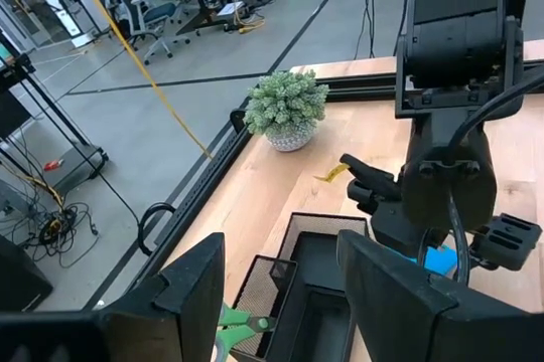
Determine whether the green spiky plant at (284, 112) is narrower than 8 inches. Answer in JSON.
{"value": true}
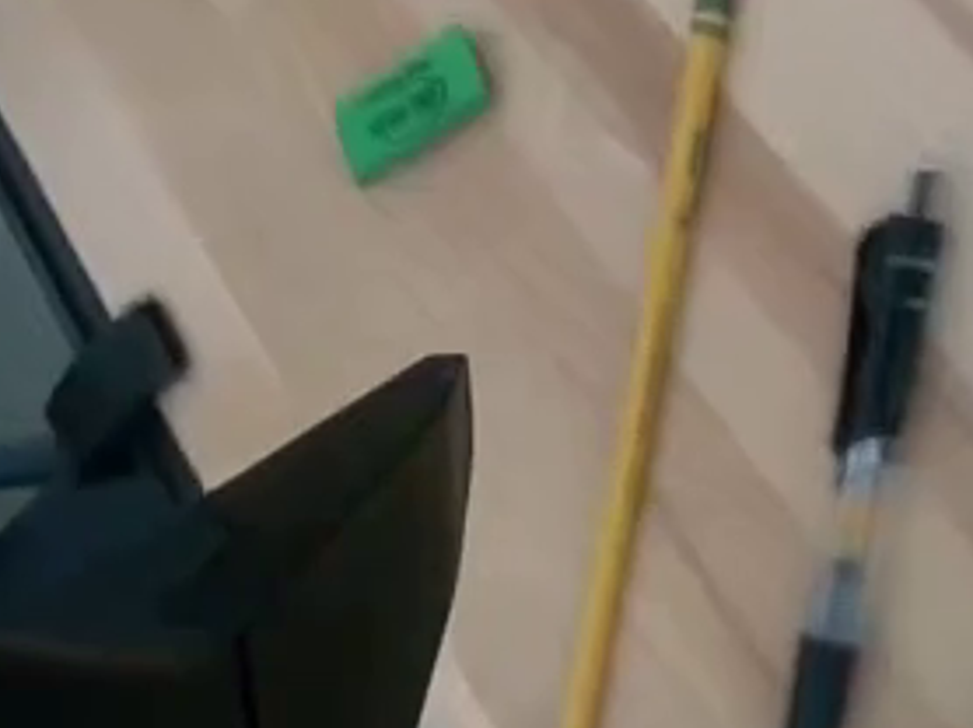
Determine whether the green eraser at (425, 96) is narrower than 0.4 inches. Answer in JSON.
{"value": false}
